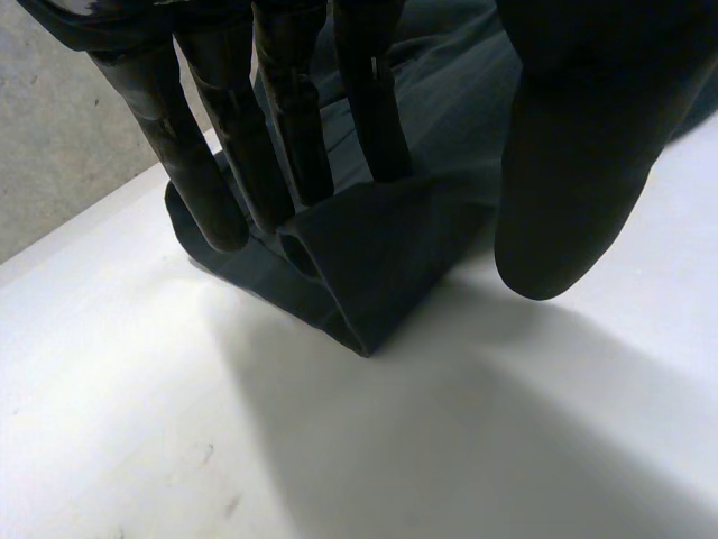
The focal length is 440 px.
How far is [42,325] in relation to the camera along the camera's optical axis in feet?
1.039

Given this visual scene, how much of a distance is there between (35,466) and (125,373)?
0.048 m

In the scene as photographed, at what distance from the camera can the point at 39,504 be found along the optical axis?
16.2cm

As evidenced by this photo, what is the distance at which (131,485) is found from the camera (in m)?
0.148

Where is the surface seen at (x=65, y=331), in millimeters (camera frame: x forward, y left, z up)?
(286, 193, -38)

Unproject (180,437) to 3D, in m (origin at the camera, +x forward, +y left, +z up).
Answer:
(0.156, 0.064, -0.058)

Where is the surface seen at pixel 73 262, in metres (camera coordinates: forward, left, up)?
(0.422, 0.277, 0.011)

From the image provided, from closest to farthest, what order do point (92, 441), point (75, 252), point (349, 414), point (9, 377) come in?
1. point (349, 414)
2. point (92, 441)
3. point (9, 377)
4. point (75, 252)

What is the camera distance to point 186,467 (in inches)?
5.64

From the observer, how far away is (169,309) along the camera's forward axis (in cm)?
24.1

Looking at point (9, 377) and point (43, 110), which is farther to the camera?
point (43, 110)

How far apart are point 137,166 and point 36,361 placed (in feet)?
1.356

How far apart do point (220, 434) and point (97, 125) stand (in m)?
0.575

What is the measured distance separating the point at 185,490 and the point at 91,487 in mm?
47

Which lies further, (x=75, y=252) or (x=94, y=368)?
(x=75, y=252)

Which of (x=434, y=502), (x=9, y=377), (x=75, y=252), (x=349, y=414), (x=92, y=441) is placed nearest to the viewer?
(x=434, y=502)

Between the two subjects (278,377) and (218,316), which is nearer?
(278,377)

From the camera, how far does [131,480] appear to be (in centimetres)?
15.0

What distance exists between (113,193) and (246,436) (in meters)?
0.562

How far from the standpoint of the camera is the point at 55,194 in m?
0.576

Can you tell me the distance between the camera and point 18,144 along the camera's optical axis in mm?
540

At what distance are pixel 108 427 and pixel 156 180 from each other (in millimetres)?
432

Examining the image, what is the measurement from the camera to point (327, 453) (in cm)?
12.6
